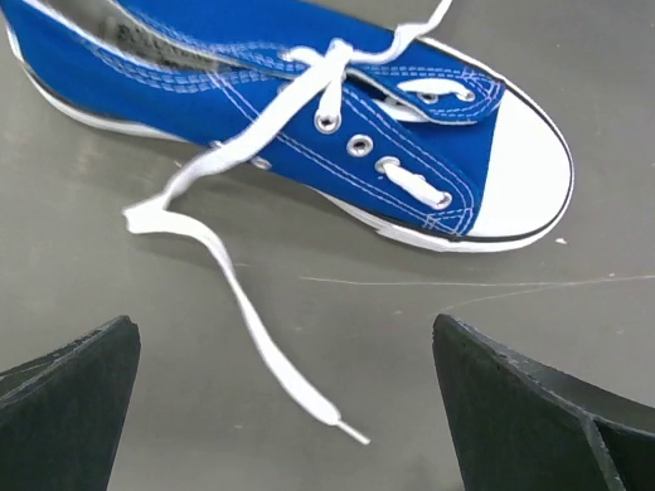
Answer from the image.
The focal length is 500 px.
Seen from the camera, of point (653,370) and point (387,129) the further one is point (653,370).
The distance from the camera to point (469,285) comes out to 26.8 cm.
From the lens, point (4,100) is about 19.9 cm away.
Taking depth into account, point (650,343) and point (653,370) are 1.8 cm apart.
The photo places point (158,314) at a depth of 22.0 cm.
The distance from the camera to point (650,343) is 30.6 cm.
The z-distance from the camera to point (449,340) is 13.8 cm.
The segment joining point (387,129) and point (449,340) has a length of 8.0 cm.
